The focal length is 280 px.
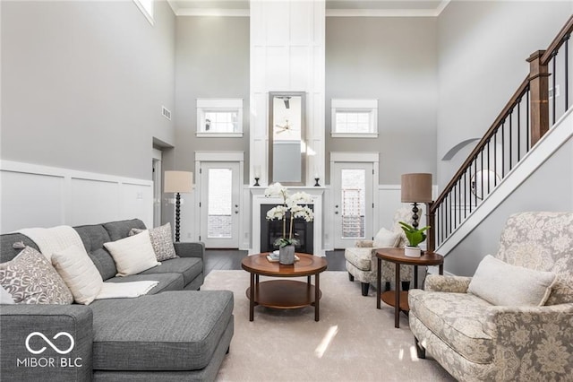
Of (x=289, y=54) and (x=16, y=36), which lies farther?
(x=289, y=54)

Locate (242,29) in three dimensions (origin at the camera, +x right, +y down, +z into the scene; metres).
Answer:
(-0.93, -3.40, 5.89)

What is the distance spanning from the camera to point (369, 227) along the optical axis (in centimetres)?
589

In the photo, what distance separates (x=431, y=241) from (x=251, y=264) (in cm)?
207

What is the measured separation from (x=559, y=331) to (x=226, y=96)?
589 cm

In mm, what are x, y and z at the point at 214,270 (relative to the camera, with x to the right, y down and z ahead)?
(-1123, 1235, 4363)

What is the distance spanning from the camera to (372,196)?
5.93 meters

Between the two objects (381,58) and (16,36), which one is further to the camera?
(381,58)

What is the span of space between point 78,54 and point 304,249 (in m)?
4.30

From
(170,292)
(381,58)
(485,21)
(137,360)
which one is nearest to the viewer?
(137,360)

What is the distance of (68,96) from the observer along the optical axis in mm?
2861

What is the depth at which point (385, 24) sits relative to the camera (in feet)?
19.4

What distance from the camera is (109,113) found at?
3.60 m

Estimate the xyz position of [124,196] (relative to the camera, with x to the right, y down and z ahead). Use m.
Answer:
(-2.30, 0.08, 3.98)

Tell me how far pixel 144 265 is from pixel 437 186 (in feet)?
18.3

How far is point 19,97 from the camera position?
2277mm

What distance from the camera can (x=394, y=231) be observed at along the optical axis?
12.5ft

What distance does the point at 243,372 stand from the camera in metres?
1.86

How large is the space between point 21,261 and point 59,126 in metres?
1.70

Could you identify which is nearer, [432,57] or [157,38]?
[157,38]

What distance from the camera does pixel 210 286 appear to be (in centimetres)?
361

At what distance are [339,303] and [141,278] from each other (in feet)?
6.59

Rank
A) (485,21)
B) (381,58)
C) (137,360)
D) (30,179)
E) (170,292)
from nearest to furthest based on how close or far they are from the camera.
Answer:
(137,360) → (170,292) → (30,179) → (485,21) → (381,58)
